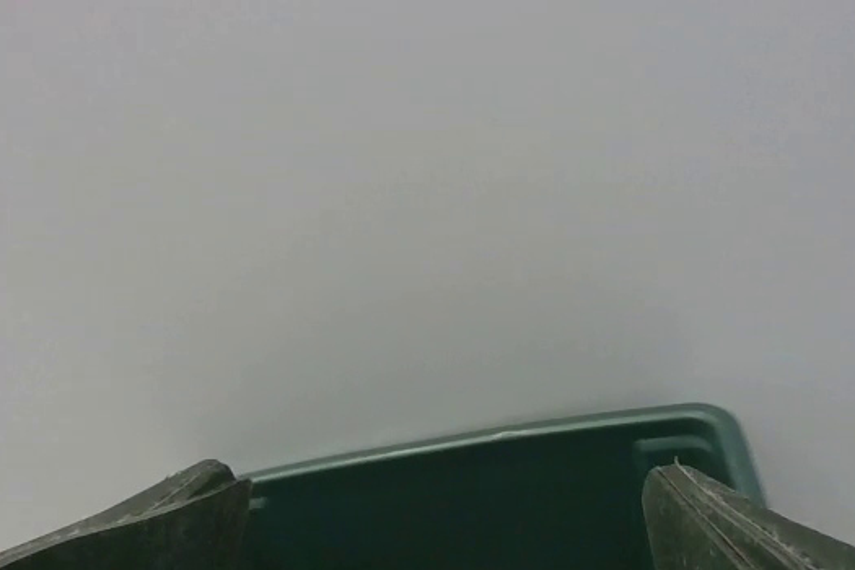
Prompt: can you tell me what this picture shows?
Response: a gripper's two worn, dark fingers are over a dark green plastic bin, which sits against a plain pale grey-white surface.

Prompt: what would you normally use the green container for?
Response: holding or storing things

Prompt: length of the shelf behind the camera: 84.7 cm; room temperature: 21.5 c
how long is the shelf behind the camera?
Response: 84.7 cm

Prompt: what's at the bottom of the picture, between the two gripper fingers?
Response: a dark green plastic bin

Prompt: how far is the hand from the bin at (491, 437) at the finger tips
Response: approximately 23.4 cm

